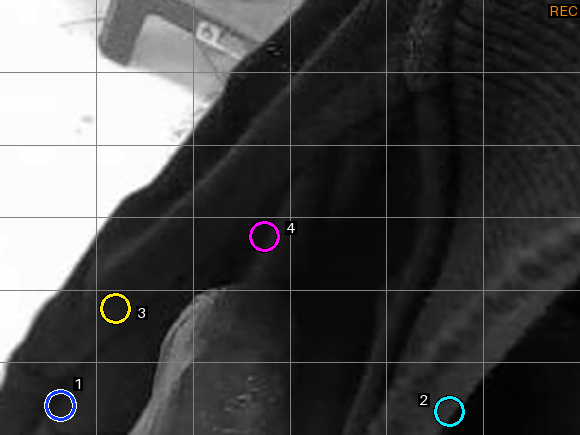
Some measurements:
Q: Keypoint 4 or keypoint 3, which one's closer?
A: keypoint 4
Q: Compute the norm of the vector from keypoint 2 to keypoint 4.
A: Looks like 5.2cm.
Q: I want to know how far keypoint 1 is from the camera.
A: It's 15.2cm away.
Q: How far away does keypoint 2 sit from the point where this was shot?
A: Somewhere near 6.1cm.
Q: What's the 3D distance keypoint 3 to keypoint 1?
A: Close to 3.0cm.
